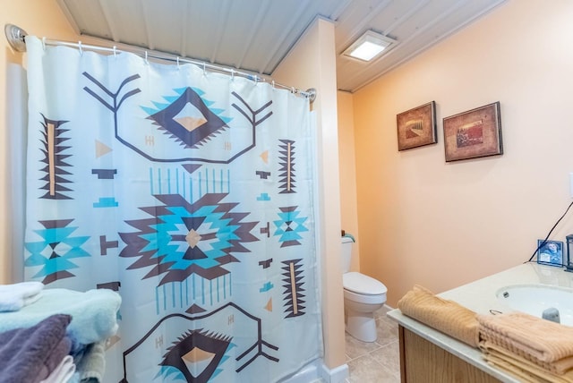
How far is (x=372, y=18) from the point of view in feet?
4.91

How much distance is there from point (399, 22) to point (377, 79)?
2.33 feet

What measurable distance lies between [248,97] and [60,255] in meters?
1.17

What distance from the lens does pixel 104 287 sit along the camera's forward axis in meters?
1.02

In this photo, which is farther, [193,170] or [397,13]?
[397,13]

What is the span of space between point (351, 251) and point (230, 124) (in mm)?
1693

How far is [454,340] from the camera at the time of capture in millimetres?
663

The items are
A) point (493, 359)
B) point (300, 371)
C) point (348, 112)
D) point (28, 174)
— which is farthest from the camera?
point (348, 112)

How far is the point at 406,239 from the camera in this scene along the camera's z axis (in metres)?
2.02

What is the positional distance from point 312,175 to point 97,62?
1.26m

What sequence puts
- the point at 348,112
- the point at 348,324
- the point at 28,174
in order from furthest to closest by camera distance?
the point at 348,112
the point at 348,324
the point at 28,174

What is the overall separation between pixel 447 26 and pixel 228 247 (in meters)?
2.08

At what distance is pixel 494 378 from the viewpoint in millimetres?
601

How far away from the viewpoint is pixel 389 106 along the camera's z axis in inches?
84.5

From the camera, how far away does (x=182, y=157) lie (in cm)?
117

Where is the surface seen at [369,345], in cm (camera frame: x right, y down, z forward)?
(65, 122, 180)

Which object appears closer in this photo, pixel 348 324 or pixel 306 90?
pixel 306 90

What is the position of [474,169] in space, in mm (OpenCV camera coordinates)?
(1298, -152, 1578)

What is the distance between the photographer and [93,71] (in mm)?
1038

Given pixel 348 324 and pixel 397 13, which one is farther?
pixel 348 324

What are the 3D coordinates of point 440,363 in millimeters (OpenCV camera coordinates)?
(478, 537, 710)

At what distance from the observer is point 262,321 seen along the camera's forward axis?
1.33m

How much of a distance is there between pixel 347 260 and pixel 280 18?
77.8 inches
